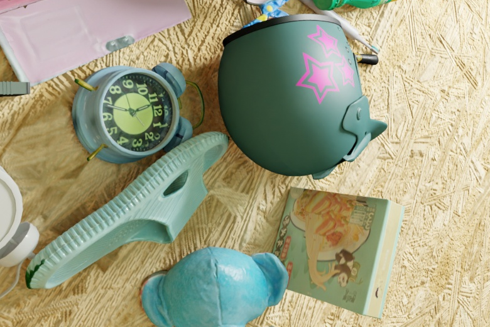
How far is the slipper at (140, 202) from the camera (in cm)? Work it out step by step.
Edge pixels: (32, 289), (228, 139)
True size across the line of sight: about 28.2 cm
Size in pixels = sqrt((228 - 32)^2 + (289 - 139)^2) = 247 px
Focal length: about 580 px
Depth = focal length * true size / size in pixels = 580 * 28.2 / 247 = 66.2 cm
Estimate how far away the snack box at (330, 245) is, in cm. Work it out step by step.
Edge pixels: (275, 236), (393, 261)
True size across the line of sight: about 16.3 cm
Size in pixels = sqrt((393 - 275)^2 + (261 - 236)^2) = 121 px
Depth = focal length * true size / size in pixels = 580 * 16.3 / 121 = 78.1 cm
